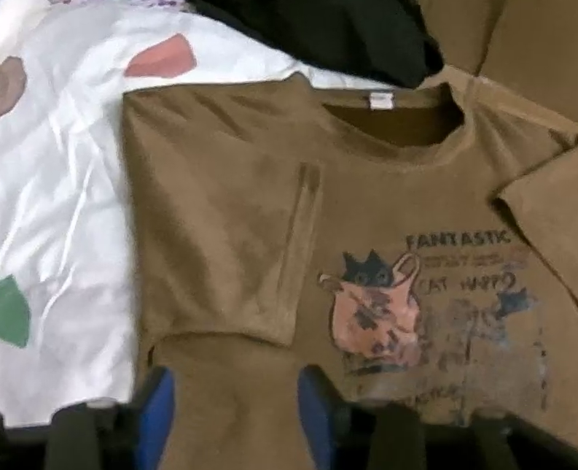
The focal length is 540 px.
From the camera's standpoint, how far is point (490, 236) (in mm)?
506

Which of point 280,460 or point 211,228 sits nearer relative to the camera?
point 280,460

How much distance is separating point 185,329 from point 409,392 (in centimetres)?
18.3

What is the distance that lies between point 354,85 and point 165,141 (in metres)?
0.24

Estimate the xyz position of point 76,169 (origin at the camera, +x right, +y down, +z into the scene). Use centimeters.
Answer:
(-19.2, -6.0, 46.0)

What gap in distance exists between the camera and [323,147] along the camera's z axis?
0.53 m

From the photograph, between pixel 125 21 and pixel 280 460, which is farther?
pixel 125 21

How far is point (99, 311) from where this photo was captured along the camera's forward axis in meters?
0.40

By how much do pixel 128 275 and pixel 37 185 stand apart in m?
0.13

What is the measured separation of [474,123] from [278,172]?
247 millimetres

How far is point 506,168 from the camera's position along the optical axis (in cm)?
55.9

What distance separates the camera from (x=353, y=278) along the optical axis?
45.8cm

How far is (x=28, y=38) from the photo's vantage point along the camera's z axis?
0.48 m

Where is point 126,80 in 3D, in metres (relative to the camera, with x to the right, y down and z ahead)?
(-0.154, -0.149, 0.487)

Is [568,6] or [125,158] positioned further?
[568,6]

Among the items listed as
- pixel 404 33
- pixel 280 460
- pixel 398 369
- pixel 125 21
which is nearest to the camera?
pixel 280 460

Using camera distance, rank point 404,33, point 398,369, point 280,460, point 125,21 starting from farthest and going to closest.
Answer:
point 404,33, point 125,21, point 398,369, point 280,460

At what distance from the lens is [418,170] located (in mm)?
539

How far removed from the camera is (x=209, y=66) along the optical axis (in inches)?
20.77

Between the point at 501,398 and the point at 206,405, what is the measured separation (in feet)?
0.80

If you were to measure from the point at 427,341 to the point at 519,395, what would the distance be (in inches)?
3.83

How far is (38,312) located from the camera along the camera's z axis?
0.39m

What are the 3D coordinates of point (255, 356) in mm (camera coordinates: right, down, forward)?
(-25, 91, 400)
